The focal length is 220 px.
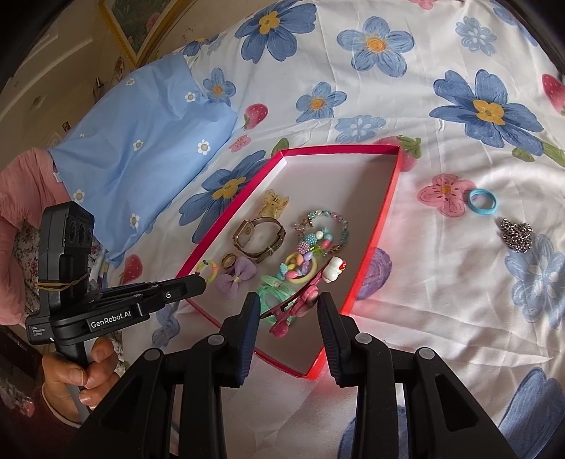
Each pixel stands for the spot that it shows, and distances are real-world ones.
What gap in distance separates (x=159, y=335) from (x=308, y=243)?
231mm

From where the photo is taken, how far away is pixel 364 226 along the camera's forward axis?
212 mm

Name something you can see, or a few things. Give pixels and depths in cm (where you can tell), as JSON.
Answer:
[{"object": "red-rimmed tray", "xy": [385, 212], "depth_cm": 19.7}, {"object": "blue ring", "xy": [482, 202]}, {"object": "pink hair clip", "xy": [304, 297], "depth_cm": 12.1}, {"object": "light blue pillow", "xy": [141, 134], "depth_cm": 57.2}]

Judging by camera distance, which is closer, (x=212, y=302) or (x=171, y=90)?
(x=212, y=302)

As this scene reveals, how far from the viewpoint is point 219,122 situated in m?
0.613

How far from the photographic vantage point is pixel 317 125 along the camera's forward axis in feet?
1.458

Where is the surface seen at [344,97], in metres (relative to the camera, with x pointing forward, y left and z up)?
(0.420, -0.138, 0.344)

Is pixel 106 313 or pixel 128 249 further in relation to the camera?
pixel 128 249

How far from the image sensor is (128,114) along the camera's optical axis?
520mm

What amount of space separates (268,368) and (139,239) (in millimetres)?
539

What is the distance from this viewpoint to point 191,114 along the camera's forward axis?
0.623 metres

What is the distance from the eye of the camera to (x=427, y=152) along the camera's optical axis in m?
0.255

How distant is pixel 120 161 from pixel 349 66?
2.374 feet

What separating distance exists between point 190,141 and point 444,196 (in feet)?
2.181

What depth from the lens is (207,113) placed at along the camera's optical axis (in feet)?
2.010

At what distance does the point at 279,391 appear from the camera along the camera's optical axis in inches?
5.51

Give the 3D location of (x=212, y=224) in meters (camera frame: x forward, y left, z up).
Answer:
(0.387, 0.138, 0.035)
